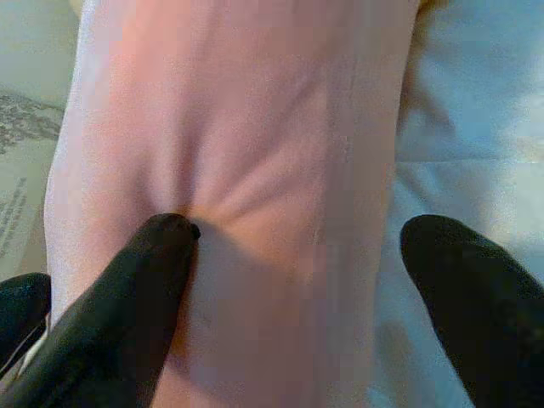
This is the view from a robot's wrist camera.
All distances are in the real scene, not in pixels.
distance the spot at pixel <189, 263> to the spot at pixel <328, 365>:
2.0 in.
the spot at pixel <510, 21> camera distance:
6.8 in.
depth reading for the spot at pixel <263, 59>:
3.7 in.
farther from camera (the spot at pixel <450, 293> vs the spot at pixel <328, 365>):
The spot at pixel <328, 365>.
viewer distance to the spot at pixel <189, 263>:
3.8 in.
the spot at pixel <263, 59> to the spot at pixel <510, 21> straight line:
6.0 in.
